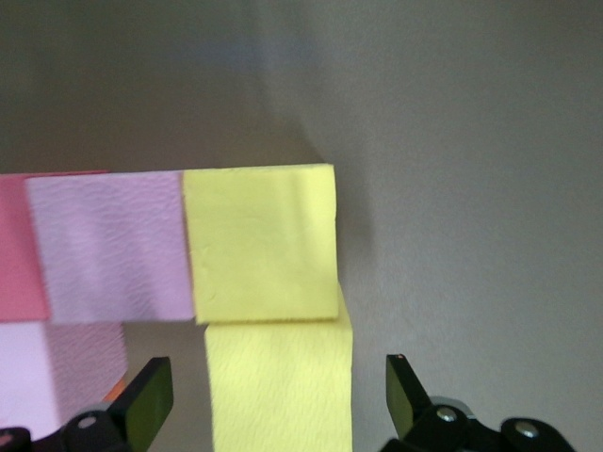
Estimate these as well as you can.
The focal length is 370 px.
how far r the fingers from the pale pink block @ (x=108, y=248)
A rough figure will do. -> 9 cm
